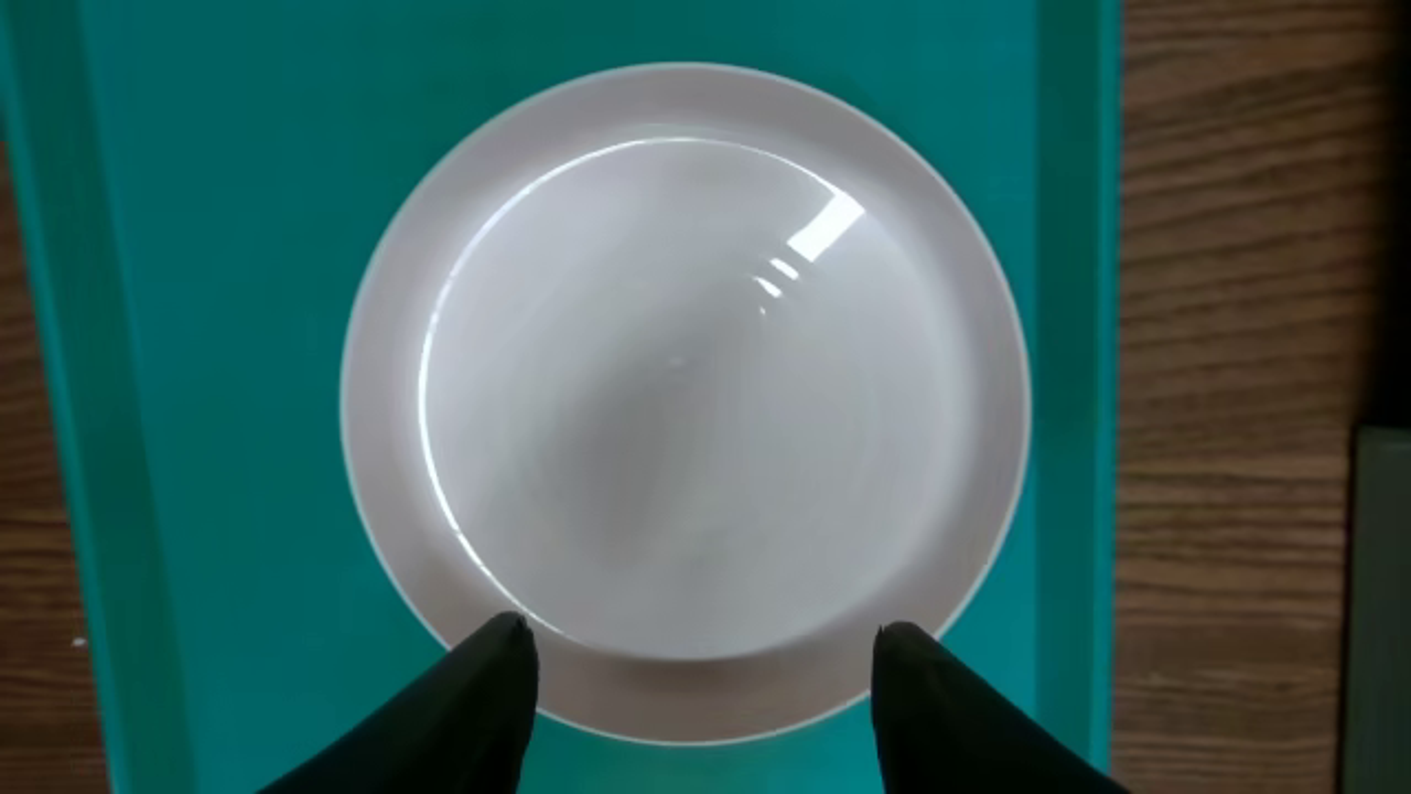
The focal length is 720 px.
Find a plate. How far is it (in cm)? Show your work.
Pixel: (688, 365)
Endpoints: (404, 206), (971, 597)
Span in pixels = √((971 − 404)² + (597 − 206)²) = 689 px
Actual span ≈ 20.0 cm
Distance from the camera = focal length × actual span / span in pixels = 720 × 20.0 / 689 = 20.9 cm
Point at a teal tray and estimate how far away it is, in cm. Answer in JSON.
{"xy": [228, 129], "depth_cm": 21.0}
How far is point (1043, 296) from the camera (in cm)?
20.9
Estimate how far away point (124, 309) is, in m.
0.216
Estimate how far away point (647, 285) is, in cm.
20.8
